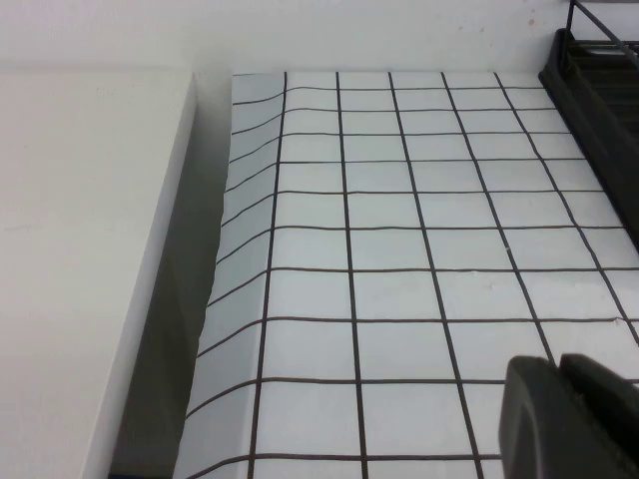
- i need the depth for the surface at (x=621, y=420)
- 0.092 meters from the camera.
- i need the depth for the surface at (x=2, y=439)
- 0.289 meters from the camera.
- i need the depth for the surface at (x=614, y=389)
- 0.100 meters from the camera.
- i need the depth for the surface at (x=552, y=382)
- 0.100 meters from the camera.
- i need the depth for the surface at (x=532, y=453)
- 0.096 meters from the camera.
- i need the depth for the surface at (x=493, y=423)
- 0.325 meters from the camera.
